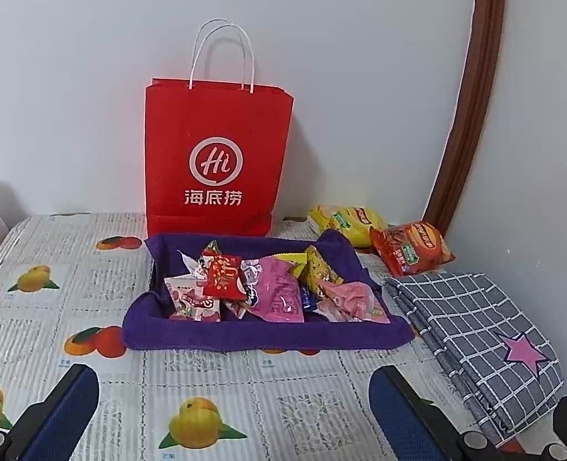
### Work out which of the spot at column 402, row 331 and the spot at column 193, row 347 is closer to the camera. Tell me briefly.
the spot at column 193, row 347

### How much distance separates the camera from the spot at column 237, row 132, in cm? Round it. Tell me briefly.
It's roughly 52cm from the lens.

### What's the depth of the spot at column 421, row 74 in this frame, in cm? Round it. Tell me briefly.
It's about 67cm away.

